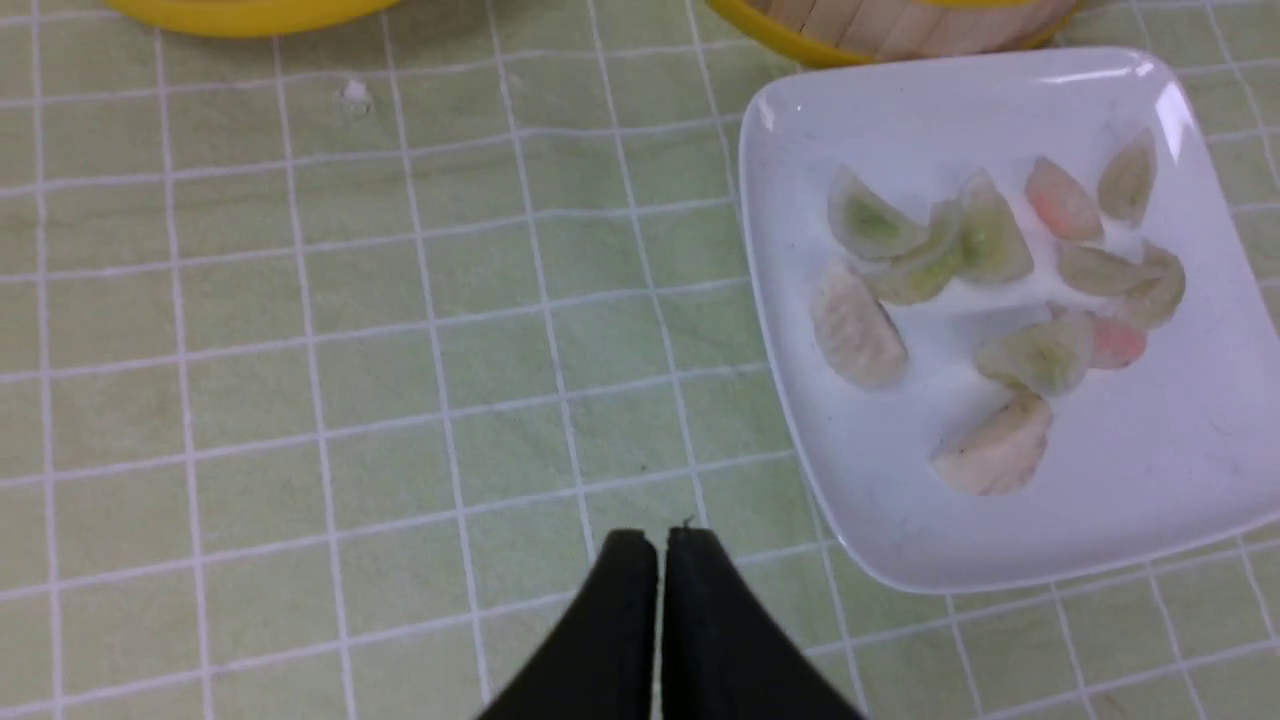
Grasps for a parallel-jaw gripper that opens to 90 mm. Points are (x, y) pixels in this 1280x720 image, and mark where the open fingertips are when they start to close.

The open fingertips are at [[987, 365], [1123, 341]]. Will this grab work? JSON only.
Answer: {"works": false, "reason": "too_narrow"}

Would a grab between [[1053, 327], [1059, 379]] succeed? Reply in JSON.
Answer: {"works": false, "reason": "too_narrow"}

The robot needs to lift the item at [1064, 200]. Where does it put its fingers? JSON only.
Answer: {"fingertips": [[1046, 282], [1067, 428]]}

